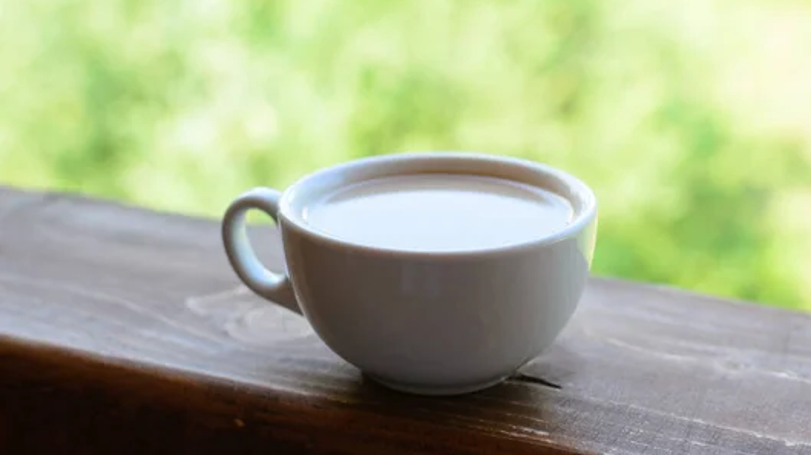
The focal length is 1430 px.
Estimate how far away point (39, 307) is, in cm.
50.7
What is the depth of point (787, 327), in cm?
50.6
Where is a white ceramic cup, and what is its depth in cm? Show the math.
Position in the image: (422, 288)
Edges: (229, 258), (581, 291)
Apparent size = sqrt((581 - 229)^2 + (291 - 258)^2) = 354 px
Physical size ≈ 10.6 cm
Depth = focal length * physical size / apparent size = 1430 * 10.6 / 354 = 42.8 cm
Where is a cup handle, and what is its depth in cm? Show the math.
Position in the image: (247, 253)
Edges: (241, 195), (273, 302)
Apparent size = sqrt((273 - 241)^2 + (302 - 195)^2) = 112 px
Physical size ≈ 3.7 cm
Depth = focal length * physical size / apparent size = 1430 * 3.7 / 112 = 47.2 cm
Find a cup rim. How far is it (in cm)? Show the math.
Position in the image: (422, 164)
Edges: (281, 201), (594, 201)
Apparent size = 594 - 281 = 313 px
Physical size ≈ 10.0 cm
Depth = focal length * physical size / apparent size = 1430 * 10.0 / 313 = 45.7 cm
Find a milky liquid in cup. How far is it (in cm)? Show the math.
Position in the image: (440, 213)
Edges: (305, 213), (572, 213)
Apparent size = 572 - 305 = 267 px
Physical size ≈ 8.5 cm
Depth = focal length * physical size / apparent size = 1430 * 8.5 / 267 = 45.5 cm
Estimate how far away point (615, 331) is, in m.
0.504
